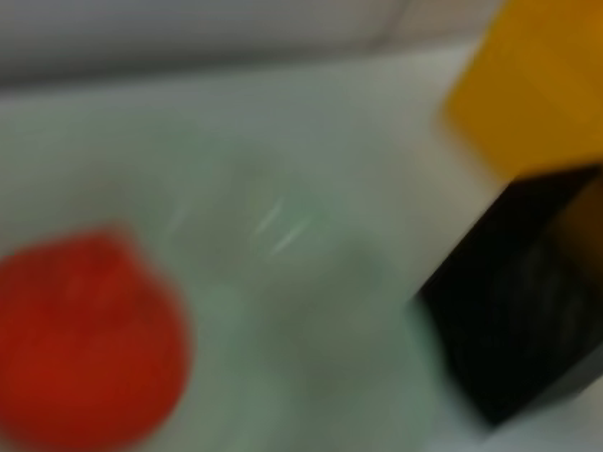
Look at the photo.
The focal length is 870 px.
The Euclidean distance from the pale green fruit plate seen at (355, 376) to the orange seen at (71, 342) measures 13.0 cm.
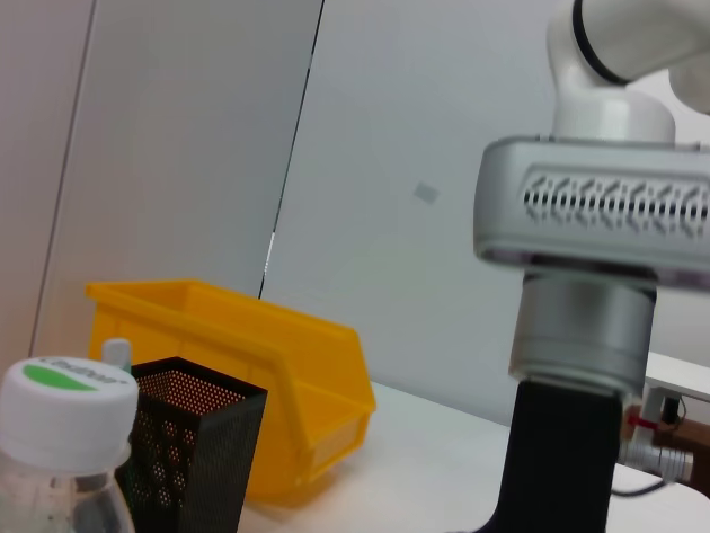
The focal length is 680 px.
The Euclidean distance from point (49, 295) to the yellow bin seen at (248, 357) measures 21.1 cm.
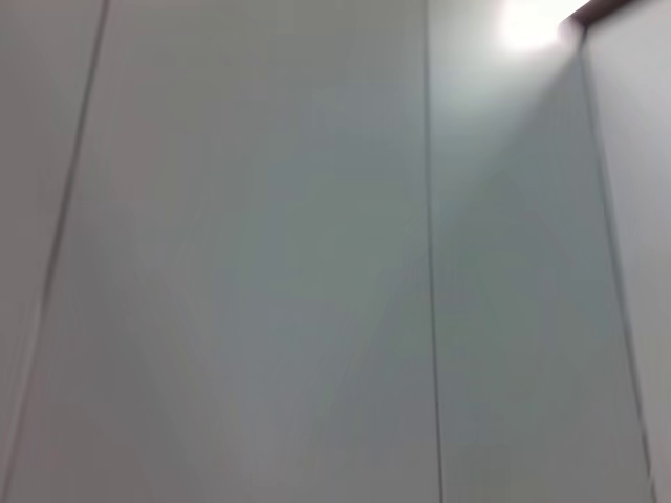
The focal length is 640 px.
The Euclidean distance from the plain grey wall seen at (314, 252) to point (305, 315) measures 6.3 cm.
